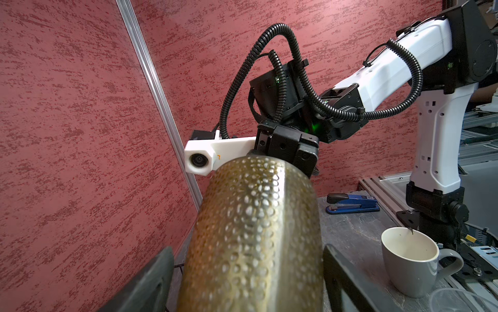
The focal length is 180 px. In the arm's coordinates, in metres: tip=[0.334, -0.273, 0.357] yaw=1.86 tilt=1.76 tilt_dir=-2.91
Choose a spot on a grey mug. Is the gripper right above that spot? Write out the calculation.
Grey mug: pixel (414, 280)
Going straight down, the gripper lands at: (247, 253)
Error right in the image ≈ 0.232 m
Error up in the image ≈ 0.173 m, ignoring height (the point only appears below the landing spot because of the viewpoint)
Image right, in the arm's axes = (cos(yaw), sin(yaw)) = (cos(1.86), sin(1.86)) = (-0.285, 0.958)
Image up, in the arm's axes = (-sin(yaw), cos(yaw)) = (-0.958, -0.285)
Move = error right * image right + error up * image up = 0.232 * (-0.285, 0.958) + 0.173 * (-0.958, -0.285) = (-0.232, 0.173) m
Goal = tip + move = (0.334, -0.273) + (-0.232, 0.173) = (0.102, -0.100) m
Length of the move = sqrt((-0.232)^2 + 0.173^2) = 0.289 m
Lined up (within 0.02 m)? 0.289 >= 0.02, so no
